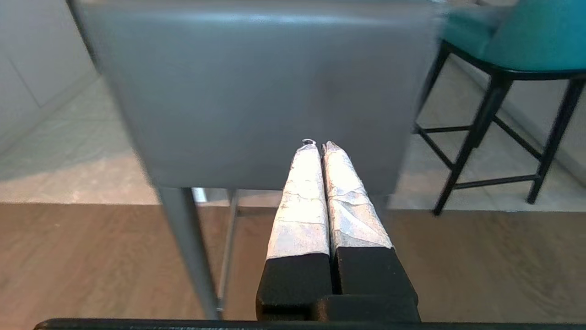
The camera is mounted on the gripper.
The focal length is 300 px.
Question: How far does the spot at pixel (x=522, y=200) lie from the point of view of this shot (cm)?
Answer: It's roughly 116.8 centimetres from the lens.

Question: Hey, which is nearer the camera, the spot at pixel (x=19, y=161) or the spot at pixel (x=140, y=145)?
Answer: Pretty sure it's the spot at pixel (x=140, y=145).

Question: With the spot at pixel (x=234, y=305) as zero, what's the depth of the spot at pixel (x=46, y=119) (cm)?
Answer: Around 73.4 centimetres deeper.

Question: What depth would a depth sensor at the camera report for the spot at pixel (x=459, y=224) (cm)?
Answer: The depth is 108.2 centimetres.

